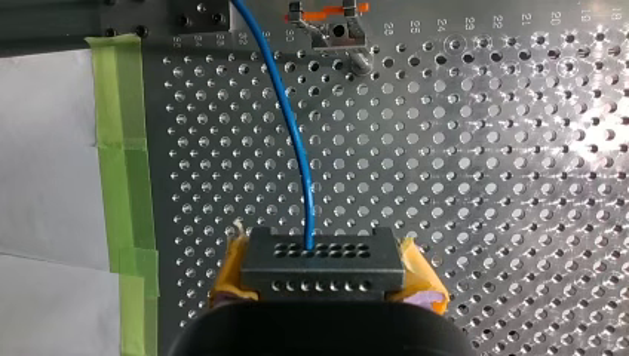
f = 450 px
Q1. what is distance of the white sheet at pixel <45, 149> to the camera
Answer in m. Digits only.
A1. 0.429

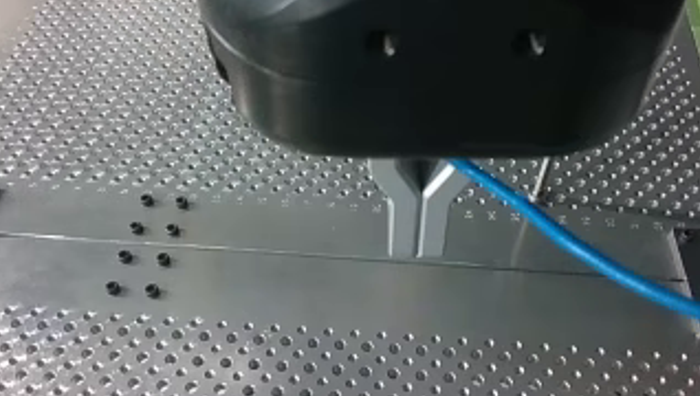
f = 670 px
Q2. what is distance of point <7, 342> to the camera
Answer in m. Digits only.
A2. 0.492

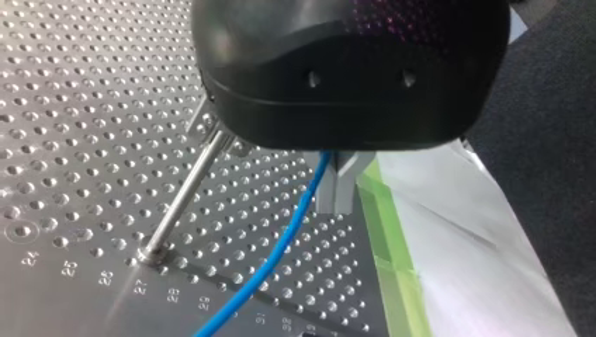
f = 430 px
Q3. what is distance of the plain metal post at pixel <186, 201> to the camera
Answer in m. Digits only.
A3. 0.240

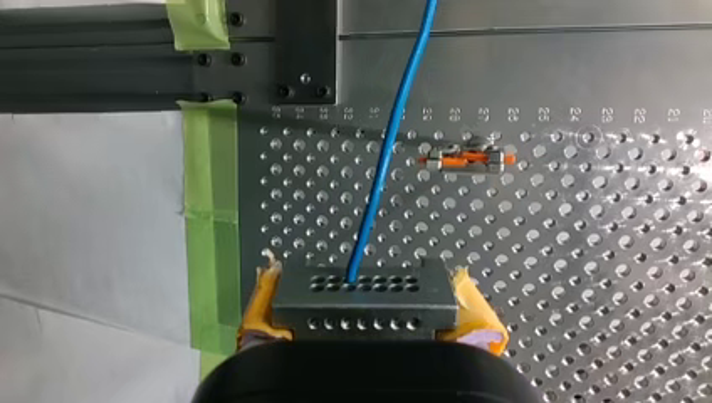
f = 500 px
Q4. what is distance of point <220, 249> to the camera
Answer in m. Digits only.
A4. 0.433

